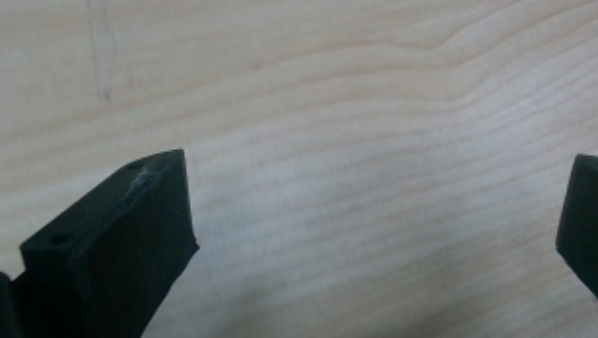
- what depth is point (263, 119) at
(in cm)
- 14.7 centimeters from the camera.
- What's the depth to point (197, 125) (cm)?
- Estimated at 14.8 centimeters.
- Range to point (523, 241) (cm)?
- Depth: 12.0 centimeters.
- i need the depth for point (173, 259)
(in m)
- The camera is 0.092 meters from point (173, 259).
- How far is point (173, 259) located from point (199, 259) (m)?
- About 0.035 meters.
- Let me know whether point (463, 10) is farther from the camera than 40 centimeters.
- No.
